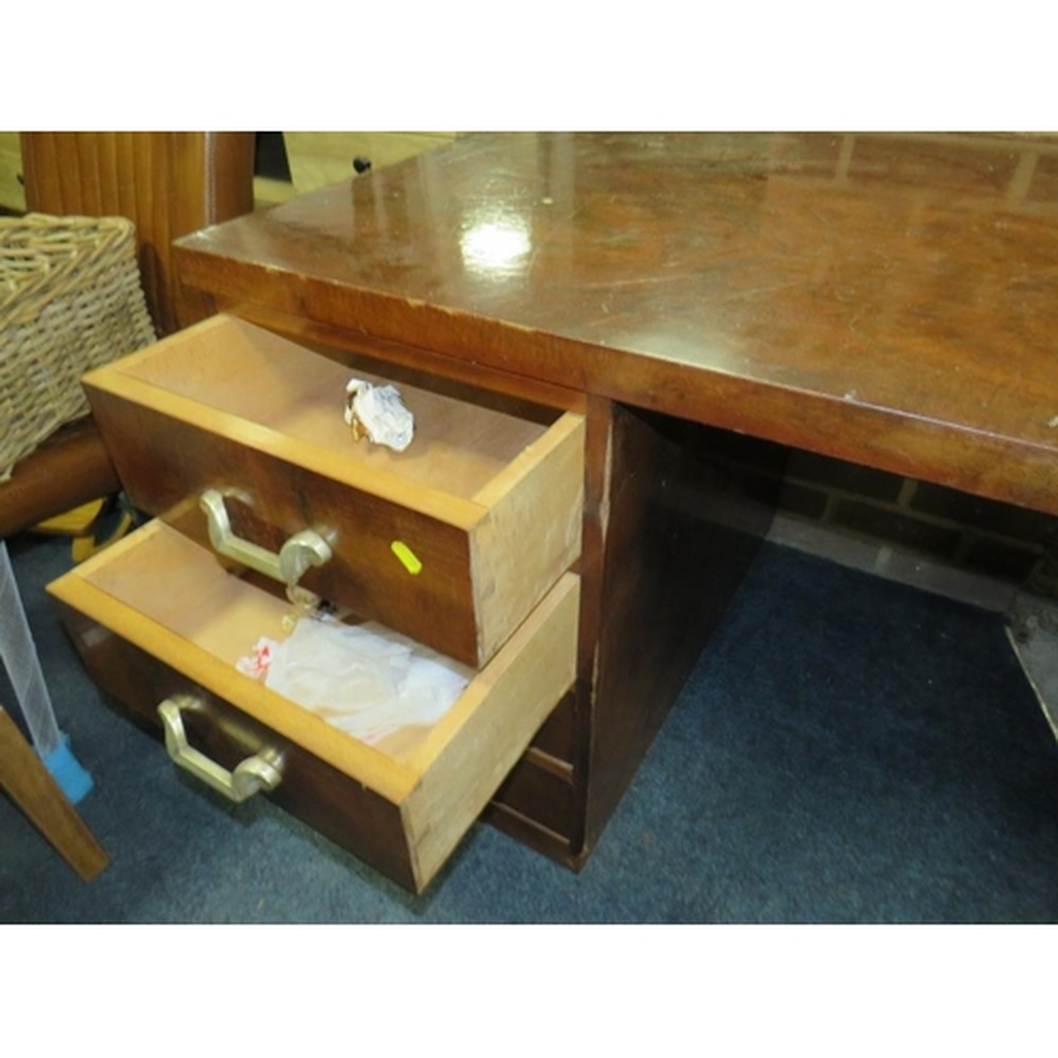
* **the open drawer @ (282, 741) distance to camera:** 84.7 centimetres
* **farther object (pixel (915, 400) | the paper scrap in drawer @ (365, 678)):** the paper scrap in drawer @ (365, 678)
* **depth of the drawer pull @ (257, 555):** 89.1 centimetres
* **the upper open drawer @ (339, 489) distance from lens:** 80.3 centimetres
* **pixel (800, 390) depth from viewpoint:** 73.4 centimetres
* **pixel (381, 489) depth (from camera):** 78.3 centimetres
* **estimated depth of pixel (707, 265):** 87.9 centimetres
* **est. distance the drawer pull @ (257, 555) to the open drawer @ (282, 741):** 14.8 centimetres
